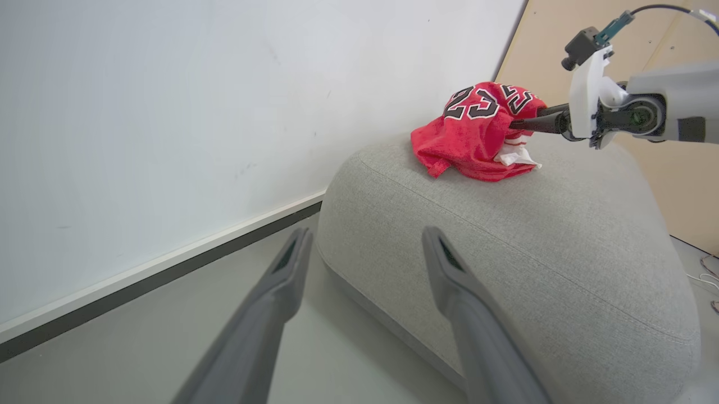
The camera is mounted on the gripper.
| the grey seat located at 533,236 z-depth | 34.8cm |
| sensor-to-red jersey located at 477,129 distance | 38.6cm |
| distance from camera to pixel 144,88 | 36.9cm |
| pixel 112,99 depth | 34.7cm |
